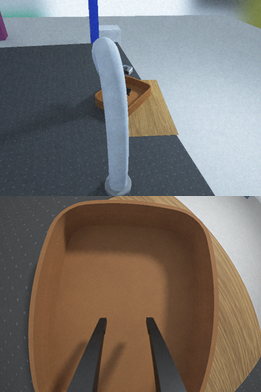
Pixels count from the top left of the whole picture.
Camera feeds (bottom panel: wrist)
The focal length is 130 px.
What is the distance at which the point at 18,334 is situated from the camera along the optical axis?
5.78 inches

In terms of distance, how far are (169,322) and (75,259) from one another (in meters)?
0.16

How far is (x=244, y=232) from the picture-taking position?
1.05 m

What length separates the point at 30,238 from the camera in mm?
174

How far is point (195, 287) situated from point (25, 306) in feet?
0.88

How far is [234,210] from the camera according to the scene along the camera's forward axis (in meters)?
1.11

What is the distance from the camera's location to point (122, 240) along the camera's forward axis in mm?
172

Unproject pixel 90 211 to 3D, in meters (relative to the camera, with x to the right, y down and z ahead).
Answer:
(-0.054, -0.116, 0.142)

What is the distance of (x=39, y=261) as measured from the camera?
0.11 meters

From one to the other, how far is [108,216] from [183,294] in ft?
0.51

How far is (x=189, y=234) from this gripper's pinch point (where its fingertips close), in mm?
152

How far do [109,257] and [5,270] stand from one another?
0.754 ft

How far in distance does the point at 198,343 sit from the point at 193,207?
150.2 cm

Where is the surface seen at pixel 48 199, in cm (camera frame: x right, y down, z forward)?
(-19.3, -22.8, 19.1)

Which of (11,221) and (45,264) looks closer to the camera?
(45,264)

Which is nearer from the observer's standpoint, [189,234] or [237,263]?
[189,234]

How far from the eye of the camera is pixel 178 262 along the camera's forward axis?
0.17 meters

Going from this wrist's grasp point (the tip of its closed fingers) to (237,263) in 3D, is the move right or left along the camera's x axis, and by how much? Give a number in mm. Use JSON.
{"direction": "right", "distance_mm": 1153}

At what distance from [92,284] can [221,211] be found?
1.86 meters

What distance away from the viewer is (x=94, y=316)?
15.5cm

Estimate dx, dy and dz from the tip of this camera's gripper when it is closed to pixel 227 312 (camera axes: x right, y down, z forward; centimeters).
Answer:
(16.9, 0.4, 3.7)

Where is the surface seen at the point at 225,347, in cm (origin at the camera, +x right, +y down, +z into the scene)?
(16.4, 9.1, 15.7)

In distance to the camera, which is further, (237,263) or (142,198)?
(237,263)

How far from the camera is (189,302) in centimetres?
16.2

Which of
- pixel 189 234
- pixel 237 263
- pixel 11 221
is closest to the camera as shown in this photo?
pixel 189 234

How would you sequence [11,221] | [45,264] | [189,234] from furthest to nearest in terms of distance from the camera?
[11,221]
[189,234]
[45,264]
